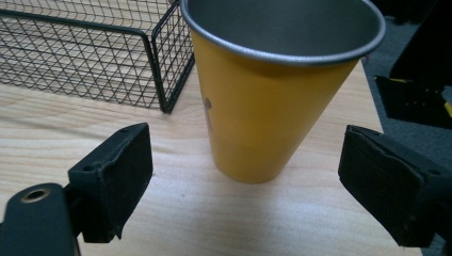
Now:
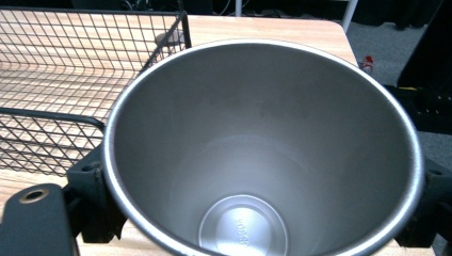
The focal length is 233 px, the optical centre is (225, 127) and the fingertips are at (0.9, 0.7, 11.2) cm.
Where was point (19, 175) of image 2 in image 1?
[55, 96]
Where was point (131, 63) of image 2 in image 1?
[149, 14]
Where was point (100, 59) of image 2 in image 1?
[121, 9]
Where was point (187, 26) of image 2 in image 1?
out of view
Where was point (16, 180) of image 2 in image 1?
[52, 100]
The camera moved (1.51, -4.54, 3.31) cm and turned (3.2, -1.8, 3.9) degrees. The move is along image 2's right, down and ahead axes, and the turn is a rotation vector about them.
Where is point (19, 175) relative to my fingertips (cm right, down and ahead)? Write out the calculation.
In image 1: (55, 96)
Lens distortion: small
With the camera's turn undone = (55, 96) rotated by (-3.2, 1.8, -3.9) degrees = (65, 121)
Disparity in y = 121 − 175 = -54 px
Pixels from centre = 121 − 127 = -6 px
Depth = (focal length × move down − pixels from centre × move ahead) ÷ disparity = (233 × (-4.54) − (-6) × 3.31) ÷ (-54) = (-1057.82 − (-19.86)) ÷ (-54) = -1037.96 ÷ (-54) = 19.2 cm
Right of the camera ≈ -17.2 cm
Down from the camera ≈ 4.0 cm
Offset = (right, down, depth) − fingertips = (-17.2, 4.0, 19.2) − (0.9, 0.7, 11.2) = (-18.1, 3.3, 8.0) cm
Would the fingertips close on that exact spot? no
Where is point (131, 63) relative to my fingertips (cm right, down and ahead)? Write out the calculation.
In image 1: (149, 14)
Lens distortion: small
With the camera's turn undone = (149, 14) rotated by (-3.2, 1.8, -3.9) degrees = (152, 36)
Disparity in y = 36 − 63 = -27 px
Pixels from centre = 36 − 127 = -91 px
Depth = (focal length × move down − pixels from centre × move ahead) ÷ disparity = (233 × (-4.54) − (-91) × 3.31) ÷ (-27) = (-1057.82 − (-301.21)) ÷ (-27) = -756.61 ÷ (-27) = 28.0 cm
Right of the camera = (x − centre x) × depth ÷ focal length = (131 − 225) × 28.0 ÷ 233 = -11.3 cm
Down from the camera = (y − centre y) × depth ÷ focal length = (63 − 127) × 28.0 ÷ 233 = -7.7 cm
Offset = (right, down, depth) − fingertips = (-11.3, -7.7, 28.0) − (0.9, 0.7, 11.2) = (-12.2, -8.4, 16.8) cm
Would the fingertips close on that exact spot? no
